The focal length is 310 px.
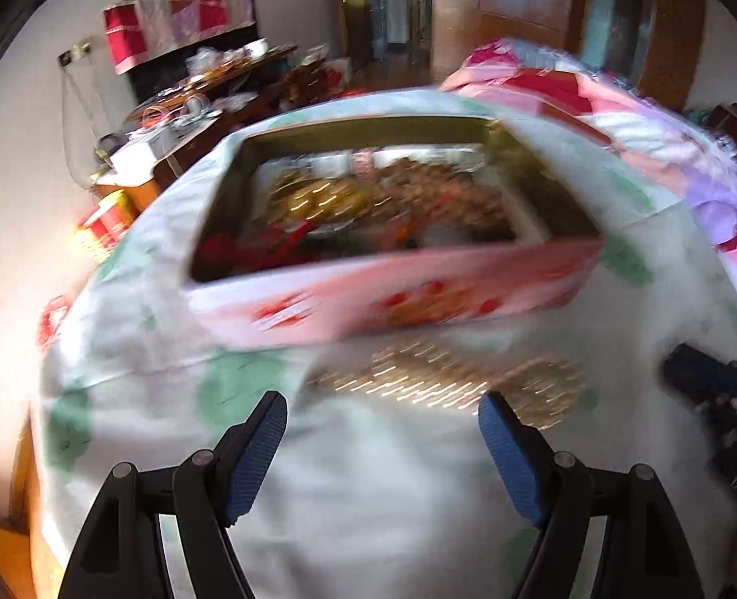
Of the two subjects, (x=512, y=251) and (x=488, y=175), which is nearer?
(x=512, y=251)

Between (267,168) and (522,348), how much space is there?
0.701 feet

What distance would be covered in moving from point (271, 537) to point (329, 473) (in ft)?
0.12

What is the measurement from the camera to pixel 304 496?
0.10 metres

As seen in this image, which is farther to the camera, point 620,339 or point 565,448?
point 620,339

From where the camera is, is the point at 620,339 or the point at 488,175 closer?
the point at 620,339

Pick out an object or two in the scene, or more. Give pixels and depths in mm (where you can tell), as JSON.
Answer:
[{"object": "pearl necklace", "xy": [452, 379]}, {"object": "pink tin", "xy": [392, 299], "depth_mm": 123}]

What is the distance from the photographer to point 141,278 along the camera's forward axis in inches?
6.53

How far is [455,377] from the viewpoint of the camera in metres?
0.12

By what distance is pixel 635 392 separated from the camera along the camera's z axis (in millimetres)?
111

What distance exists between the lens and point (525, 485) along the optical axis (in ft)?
0.21

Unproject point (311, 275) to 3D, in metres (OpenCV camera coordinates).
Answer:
(-0.020, -0.008, 0.108)

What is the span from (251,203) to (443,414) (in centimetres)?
18.5

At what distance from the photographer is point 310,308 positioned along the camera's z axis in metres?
0.12

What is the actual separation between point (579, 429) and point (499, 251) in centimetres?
9.0

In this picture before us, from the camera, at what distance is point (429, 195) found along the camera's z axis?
0.16 m

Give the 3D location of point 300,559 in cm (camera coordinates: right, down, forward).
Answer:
(-2.7, 9.8, 8.4)

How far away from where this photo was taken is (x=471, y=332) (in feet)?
0.46
